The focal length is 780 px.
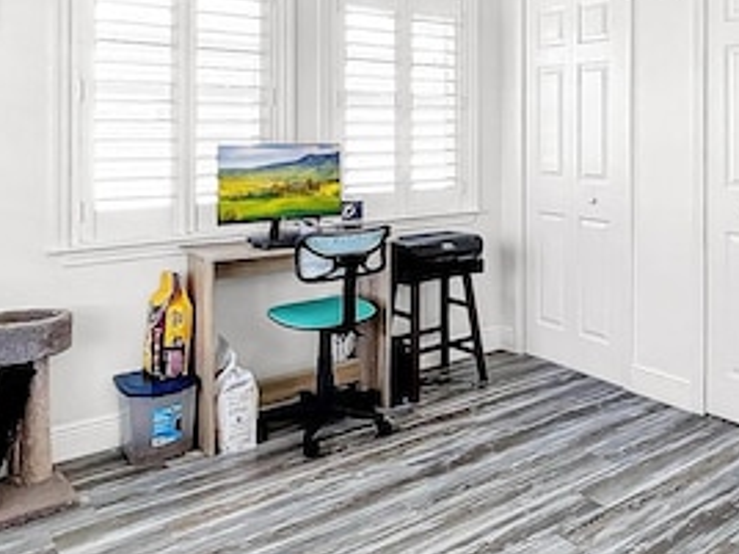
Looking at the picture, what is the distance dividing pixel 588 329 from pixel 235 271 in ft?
6.19

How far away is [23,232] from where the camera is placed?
11.8 feet

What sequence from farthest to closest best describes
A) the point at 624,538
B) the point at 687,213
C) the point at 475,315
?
the point at 475,315, the point at 687,213, the point at 624,538

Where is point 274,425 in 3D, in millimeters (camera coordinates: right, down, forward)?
(-380, 637, 3928)

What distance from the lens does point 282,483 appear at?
340 centimetres

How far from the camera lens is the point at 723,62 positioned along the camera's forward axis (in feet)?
10.7

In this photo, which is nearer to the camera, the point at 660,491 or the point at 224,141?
the point at 660,491

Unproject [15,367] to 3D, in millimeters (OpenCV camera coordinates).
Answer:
(-1238, 286, 3369)

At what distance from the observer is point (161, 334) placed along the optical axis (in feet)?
12.2

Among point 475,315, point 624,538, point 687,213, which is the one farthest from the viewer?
point 475,315

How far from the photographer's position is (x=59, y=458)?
3.80 meters

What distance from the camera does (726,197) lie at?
337cm

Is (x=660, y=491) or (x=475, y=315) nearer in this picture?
(x=660, y=491)

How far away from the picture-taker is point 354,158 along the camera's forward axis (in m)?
4.27

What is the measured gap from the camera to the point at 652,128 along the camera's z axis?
3.72 metres

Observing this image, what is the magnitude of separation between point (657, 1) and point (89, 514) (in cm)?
321

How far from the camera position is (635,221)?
3908 millimetres

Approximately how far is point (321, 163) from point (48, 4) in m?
1.29

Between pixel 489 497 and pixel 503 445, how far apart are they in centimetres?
48

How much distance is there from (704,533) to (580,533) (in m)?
0.42

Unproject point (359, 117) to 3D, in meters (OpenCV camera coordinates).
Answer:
(-0.04, -0.87, 4.24)

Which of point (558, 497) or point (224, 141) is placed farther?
point (224, 141)

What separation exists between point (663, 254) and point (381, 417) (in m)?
1.55
